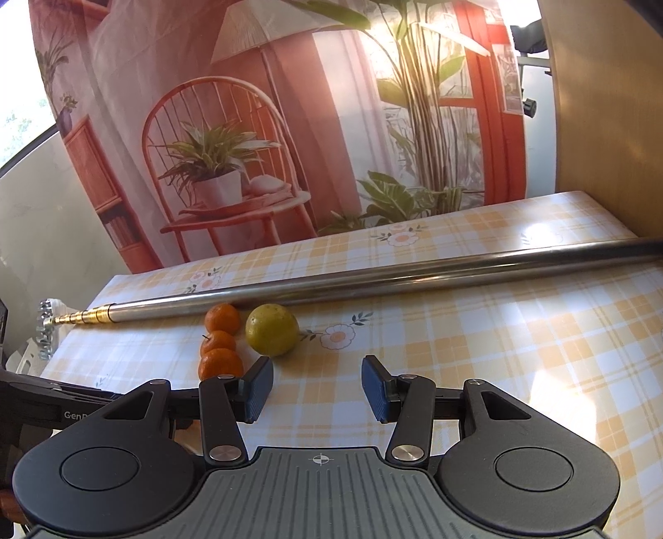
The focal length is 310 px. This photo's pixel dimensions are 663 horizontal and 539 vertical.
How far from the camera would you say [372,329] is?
0.885 feet

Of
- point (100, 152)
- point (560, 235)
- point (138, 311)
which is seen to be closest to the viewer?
point (560, 235)

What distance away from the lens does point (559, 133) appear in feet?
1.11

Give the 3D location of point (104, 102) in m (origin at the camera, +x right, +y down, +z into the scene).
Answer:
(-0.580, -0.515, 0.584)

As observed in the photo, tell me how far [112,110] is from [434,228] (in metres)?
0.84

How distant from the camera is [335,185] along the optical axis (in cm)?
67.2

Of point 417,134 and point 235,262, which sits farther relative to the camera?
point 417,134

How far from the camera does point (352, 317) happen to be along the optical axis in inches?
11.39

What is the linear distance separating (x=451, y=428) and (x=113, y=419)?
0.19 m

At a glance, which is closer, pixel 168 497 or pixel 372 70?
pixel 168 497

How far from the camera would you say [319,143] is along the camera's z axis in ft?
2.00

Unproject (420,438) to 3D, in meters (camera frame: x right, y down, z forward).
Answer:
(0.023, 0.033, 0.062)

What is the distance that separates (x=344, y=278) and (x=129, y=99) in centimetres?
75.2

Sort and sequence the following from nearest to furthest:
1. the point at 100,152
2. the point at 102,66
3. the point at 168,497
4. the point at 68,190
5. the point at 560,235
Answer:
the point at 168,497 → the point at 560,235 → the point at 102,66 → the point at 100,152 → the point at 68,190

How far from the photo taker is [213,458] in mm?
54

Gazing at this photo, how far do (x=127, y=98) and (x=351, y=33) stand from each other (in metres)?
0.57

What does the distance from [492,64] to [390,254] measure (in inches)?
18.18

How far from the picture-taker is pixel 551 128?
546mm

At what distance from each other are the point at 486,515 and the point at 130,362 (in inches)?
15.36

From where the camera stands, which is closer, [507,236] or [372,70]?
[507,236]

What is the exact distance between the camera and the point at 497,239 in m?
0.32

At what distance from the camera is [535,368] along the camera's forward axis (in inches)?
7.25

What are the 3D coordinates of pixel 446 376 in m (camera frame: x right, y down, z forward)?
(0.095, 0.063, 0.210)
